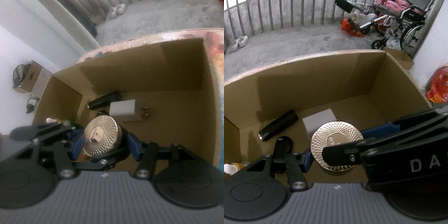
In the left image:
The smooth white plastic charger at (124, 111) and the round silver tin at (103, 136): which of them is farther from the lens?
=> The smooth white plastic charger is the farther one.
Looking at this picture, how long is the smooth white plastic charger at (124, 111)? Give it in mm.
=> It's 57 mm long.
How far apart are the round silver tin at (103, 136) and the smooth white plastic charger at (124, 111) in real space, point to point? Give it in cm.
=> Somewhere around 9.6 cm.
